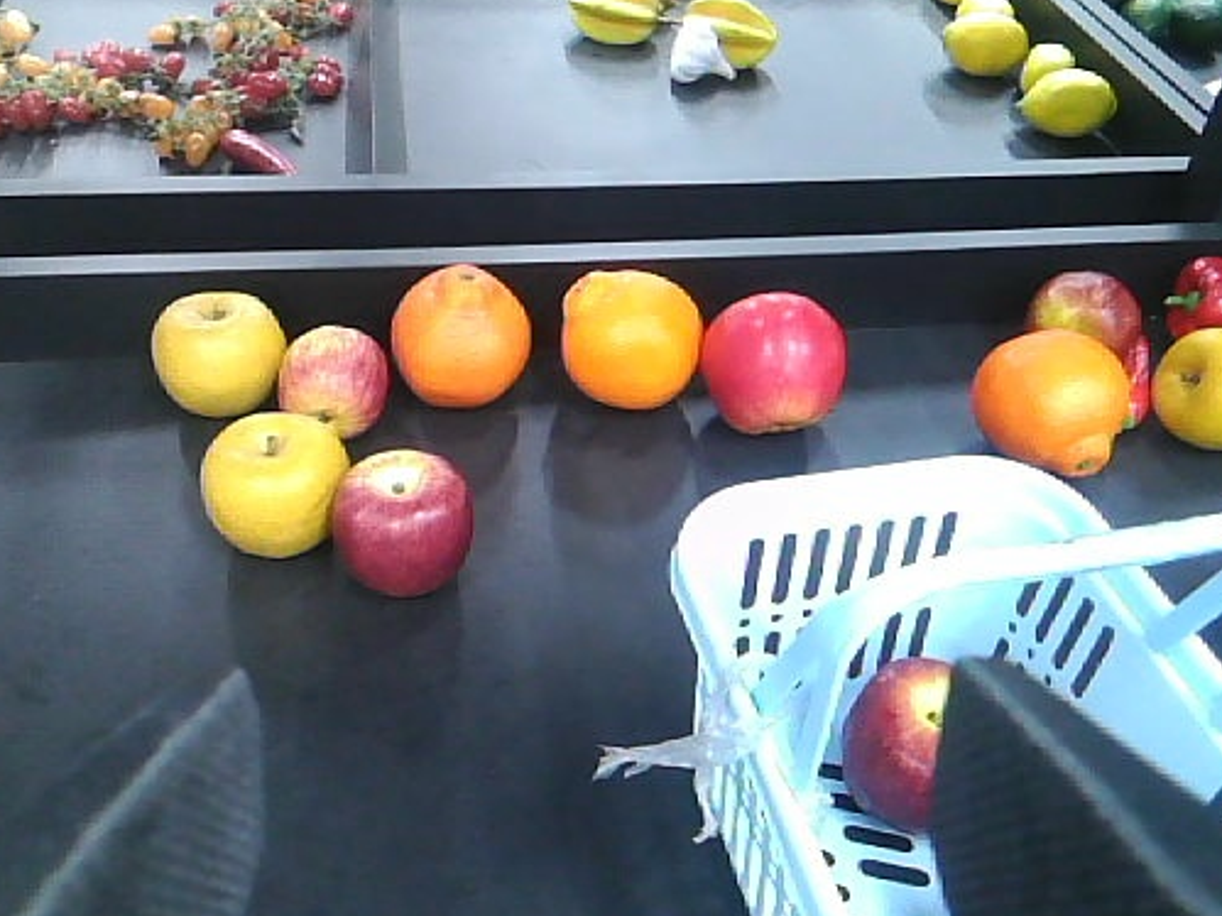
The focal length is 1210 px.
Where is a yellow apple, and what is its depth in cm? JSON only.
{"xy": [216, 339], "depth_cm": 74.4}
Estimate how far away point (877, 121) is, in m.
1.179
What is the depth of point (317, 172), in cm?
104.6
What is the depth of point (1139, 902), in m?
0.081
